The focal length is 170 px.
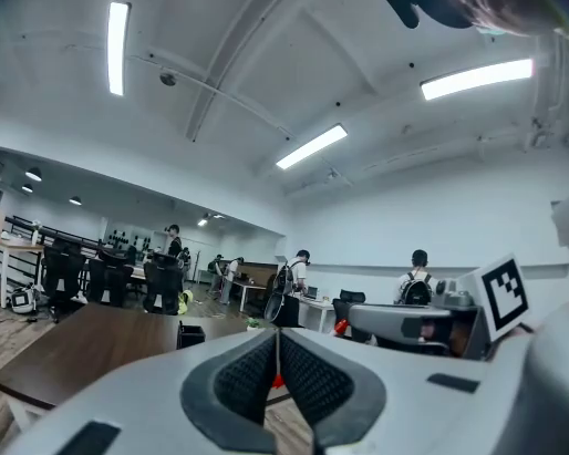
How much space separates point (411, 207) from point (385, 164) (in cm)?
82.9

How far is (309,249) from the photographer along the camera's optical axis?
11.870 ft

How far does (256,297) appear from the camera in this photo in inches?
177.06

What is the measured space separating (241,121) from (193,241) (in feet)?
13.447

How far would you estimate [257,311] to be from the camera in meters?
4.048

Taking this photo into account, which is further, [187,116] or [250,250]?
[250,250]

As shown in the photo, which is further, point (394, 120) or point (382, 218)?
point (382, 218)

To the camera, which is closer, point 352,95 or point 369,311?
point 369,311

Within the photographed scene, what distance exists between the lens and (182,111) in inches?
95.10

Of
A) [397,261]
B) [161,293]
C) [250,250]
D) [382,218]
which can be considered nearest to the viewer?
[161,293]

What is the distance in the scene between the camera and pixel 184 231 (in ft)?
16.121

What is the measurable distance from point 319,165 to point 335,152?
494 mm

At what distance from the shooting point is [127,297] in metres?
2.570

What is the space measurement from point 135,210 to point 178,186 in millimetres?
2815

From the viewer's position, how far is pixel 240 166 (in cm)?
361.7

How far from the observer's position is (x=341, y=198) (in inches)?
132.55

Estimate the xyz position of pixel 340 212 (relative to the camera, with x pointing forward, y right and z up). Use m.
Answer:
(3.313, 1.128, 0.322)

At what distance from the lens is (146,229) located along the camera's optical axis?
13.741ft

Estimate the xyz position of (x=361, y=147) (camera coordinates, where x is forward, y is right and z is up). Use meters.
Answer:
(2.581, 1.289, 1.347)

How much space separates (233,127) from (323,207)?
2.417 metres

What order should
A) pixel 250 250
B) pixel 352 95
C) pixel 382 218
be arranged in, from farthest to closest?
pixel 250 250, pixel 382 218, pixel 352 95

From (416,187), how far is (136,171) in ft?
15.455

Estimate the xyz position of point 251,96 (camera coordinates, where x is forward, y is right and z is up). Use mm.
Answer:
(2124, -448, 1941)
